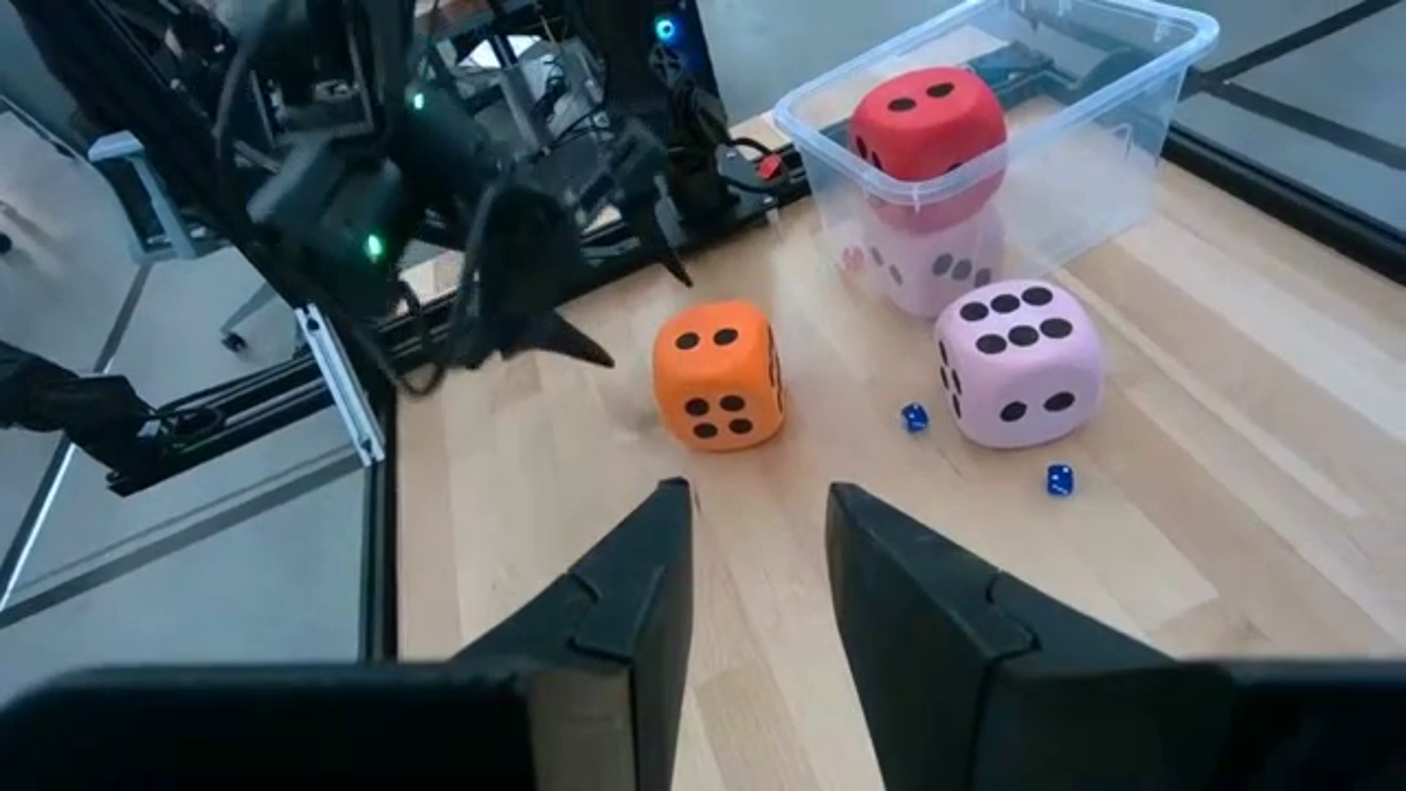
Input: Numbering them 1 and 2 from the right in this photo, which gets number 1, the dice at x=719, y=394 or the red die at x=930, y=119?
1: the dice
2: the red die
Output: 2
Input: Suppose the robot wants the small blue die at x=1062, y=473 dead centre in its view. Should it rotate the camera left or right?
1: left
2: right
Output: 2
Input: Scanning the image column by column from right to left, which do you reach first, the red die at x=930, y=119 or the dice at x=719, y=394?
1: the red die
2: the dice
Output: 1
